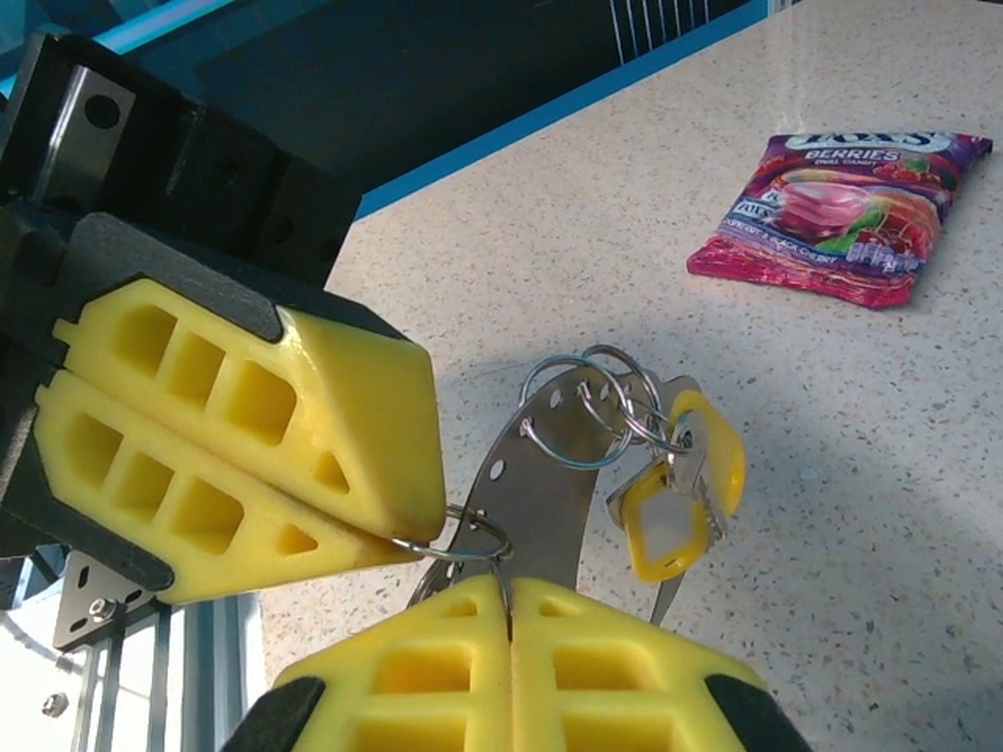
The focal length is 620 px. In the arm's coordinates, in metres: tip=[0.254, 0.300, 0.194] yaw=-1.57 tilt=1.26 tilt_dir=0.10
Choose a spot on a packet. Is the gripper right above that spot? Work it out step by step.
Packet: pixel (842, 201)
Where the gripper would land: below the picture
Error right in the picture ≈ 0.165 m
Error up in the picture ≈ 0.293 m
Picture right, in the arm's axes = (cos(yaw), sin(yaw)) = (cos(-1.57), sin(-1.57)) = (0.001, -1.000)
Picture up, in the arm's axes = (-sin(yaw), cos(yaw)) = (1.000, 0.001)
Move = error right × picture right + error up × picture up = 0.165 × (0.001, -1.000) + 0.293 × (1.000, 0.001) = (0.293, -0.165) m
Target = tip + move = (0.254, 0.300) + (0.293, -0.165) = (0.547, 0.135) m
Distance to move = √(0.293² + (-0.165)²) = 0.336 m
Lined up (within 0.02 m)? 0.336 ≥ 0.02, so no
